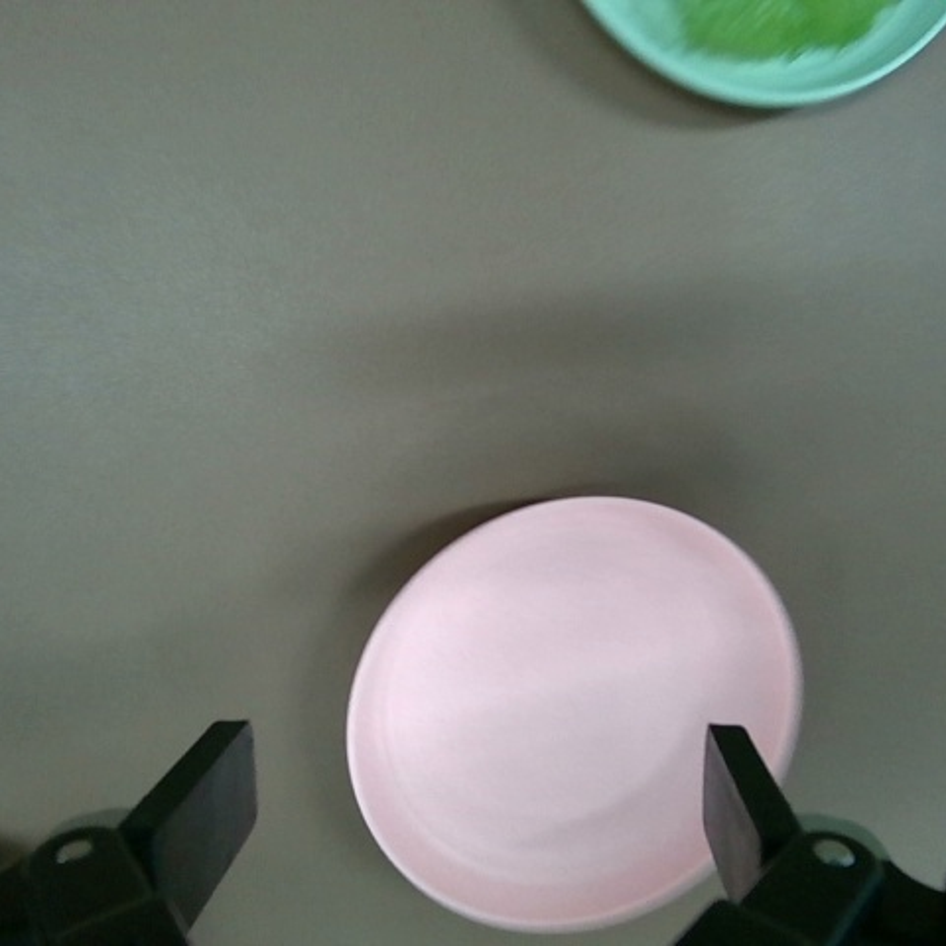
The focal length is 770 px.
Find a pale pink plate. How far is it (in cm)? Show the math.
Location: (544, 678)
Edges: (429, 895), (708, 528)
Apparent span = √((708 − 429)² + (895 − 528)²) = 461 px
Real span ≈ 19.7 cm
Depth = focal length × real span / apparent span = 770 × 19.7 / 461 = 32.9 cm
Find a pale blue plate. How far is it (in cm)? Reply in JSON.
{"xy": [714, 79], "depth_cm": 30.2}
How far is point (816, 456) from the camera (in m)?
0.354
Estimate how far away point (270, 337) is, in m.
0.298
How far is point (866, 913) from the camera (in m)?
0.096
